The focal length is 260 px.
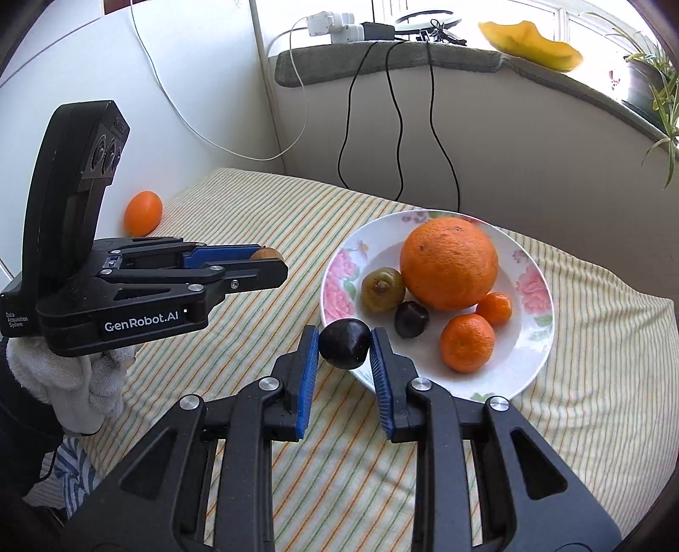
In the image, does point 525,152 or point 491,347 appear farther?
point 525,152

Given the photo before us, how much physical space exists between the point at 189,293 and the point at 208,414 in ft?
0.159

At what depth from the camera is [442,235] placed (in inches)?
6.32

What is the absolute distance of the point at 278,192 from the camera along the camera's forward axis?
0.337 m

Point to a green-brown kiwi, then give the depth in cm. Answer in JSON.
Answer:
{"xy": [381, 290], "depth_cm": 17.0}

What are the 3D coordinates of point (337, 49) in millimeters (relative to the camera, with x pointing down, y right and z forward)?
(-370, -7, 327)

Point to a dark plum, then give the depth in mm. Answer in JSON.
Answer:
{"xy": [343, 343], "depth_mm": 103}

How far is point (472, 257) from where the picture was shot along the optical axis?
5.79 inches

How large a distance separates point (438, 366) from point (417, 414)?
0.102 meters

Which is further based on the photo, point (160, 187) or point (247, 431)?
point (160, 187)

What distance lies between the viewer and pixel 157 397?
0.156 metres

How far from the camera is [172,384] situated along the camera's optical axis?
165 millimetres

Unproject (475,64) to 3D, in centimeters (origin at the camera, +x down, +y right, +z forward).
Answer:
(-28.0, 18.4, 24.2)

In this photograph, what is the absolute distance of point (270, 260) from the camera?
0.147 m

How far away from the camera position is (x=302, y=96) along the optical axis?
1.380ft

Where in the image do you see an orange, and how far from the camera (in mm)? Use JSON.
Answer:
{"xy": [143, 213], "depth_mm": 303}

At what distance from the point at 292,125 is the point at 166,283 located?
0.496 m

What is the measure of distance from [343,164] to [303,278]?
32.4cm

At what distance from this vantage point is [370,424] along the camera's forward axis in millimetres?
143

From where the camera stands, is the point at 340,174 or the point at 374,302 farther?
the point at 340,174
